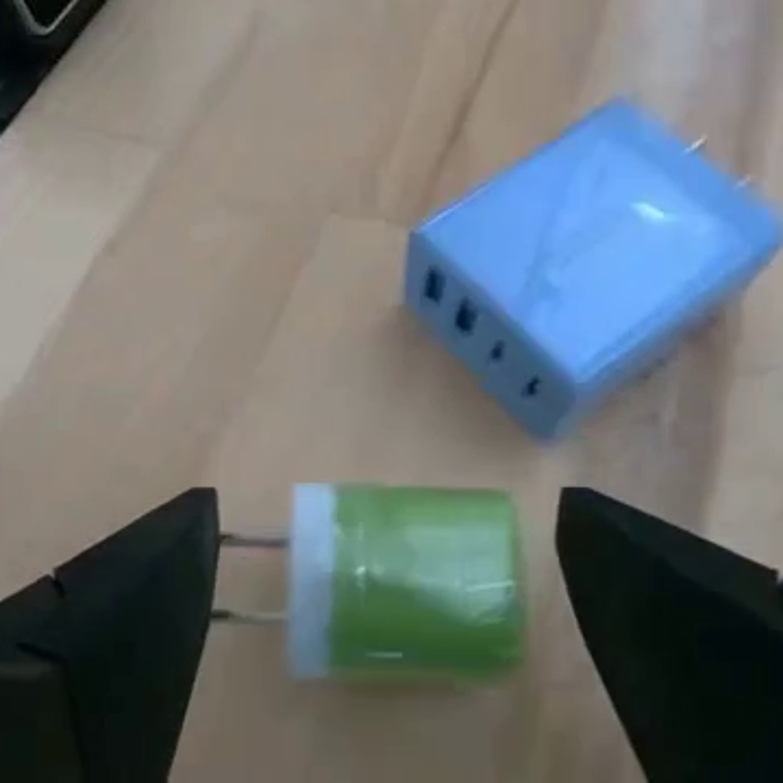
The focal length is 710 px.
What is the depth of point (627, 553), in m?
0.083
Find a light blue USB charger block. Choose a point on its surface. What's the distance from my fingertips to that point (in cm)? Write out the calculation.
Where the fingertips would meet: pixel (387, 515), depth ≈ 10.9 cm
Light blue USB charger block: pixel (588, 253), depth ≈ 12.4 cm
Ahead = object depth - fingertip depth = 12.4 - 10.9 = 1.5 cm
Right of the fingertips ≈ 3.7 cm
Down from the fingertips ≈ -4.3 cm
Straight-line distance = sqrt(ahead^2 + right^2 + down^2) = sqrt(1.5^2 + 3.7^2 + (-4.3)^2) = 5.9 cm
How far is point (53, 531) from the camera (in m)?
0.136
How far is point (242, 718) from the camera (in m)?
0.119
